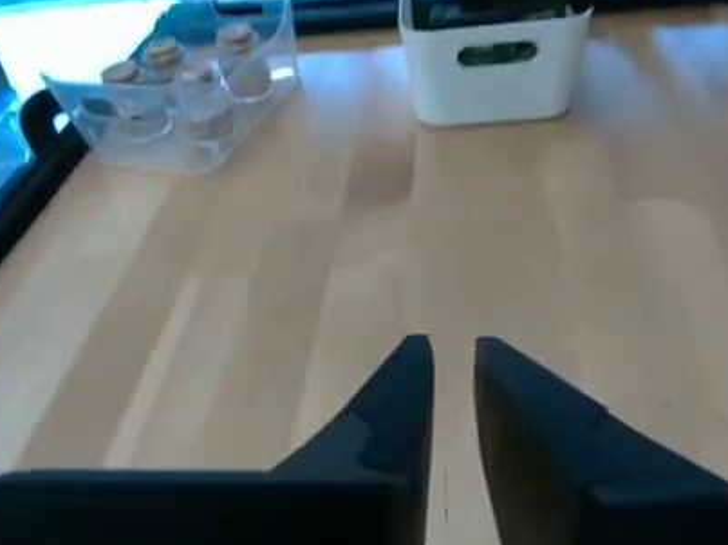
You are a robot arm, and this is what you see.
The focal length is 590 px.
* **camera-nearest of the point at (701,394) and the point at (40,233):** The point at (701,394).
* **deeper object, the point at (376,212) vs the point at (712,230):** The point at (376,212).
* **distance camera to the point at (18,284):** 40.4 cm.
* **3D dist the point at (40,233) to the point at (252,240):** 17.1 cm.
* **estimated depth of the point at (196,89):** 44.9 cm.
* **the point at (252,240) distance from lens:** 40.1 cm.
